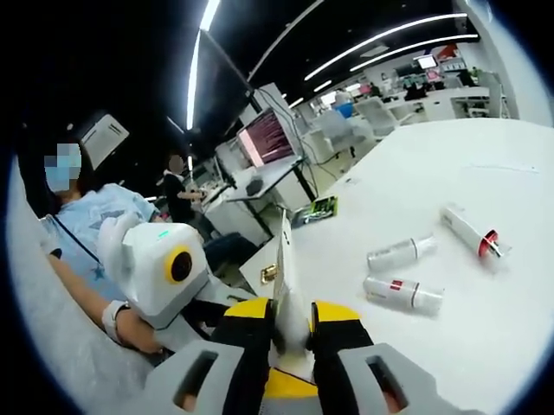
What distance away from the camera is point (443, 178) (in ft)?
1.097

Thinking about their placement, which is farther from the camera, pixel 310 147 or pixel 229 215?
pixel 310 147

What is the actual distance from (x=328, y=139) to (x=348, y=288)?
2.395 meters

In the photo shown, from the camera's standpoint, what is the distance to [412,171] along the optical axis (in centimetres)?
43.9

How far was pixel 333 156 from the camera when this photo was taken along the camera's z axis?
3.337 metres

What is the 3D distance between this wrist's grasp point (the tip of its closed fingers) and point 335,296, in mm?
177

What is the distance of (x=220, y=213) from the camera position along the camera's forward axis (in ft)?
5.478

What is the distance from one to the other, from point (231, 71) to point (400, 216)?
61.2 centimetres

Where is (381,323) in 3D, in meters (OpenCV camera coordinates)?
(0.124, 0.143, 0.192)

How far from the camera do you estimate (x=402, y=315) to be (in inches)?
7.17

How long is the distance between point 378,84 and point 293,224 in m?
5.875

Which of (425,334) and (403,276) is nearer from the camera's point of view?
(425,334)

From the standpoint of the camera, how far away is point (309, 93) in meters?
4.735

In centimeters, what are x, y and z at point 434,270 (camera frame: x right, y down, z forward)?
(21.8, 8.0, 20.0)

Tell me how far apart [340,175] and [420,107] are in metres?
1.546

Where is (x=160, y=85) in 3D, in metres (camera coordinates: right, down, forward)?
(-1.809, -1.863, 1.596)

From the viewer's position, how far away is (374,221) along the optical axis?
37.3cm

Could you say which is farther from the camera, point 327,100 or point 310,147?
point 327,100

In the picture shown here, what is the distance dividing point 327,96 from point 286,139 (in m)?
5.288

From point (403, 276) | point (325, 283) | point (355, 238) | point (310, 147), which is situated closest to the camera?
point (403, 276)

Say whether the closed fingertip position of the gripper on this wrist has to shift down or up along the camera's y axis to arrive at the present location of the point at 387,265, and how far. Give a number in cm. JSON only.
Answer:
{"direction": "down", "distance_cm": 2.3}

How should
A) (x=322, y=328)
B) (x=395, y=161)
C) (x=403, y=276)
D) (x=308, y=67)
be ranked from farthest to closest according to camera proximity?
(x=308, y=67) → (x=395, y=161) → (x=403, y=276) → (x=322, y=328)

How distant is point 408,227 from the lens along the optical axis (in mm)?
301

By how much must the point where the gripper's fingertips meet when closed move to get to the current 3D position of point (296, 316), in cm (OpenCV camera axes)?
(-0.8, -1.0, -5.2)

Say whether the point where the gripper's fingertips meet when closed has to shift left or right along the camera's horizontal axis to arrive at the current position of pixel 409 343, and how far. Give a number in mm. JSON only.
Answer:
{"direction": "right", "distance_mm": 135}

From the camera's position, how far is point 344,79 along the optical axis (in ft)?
14.081
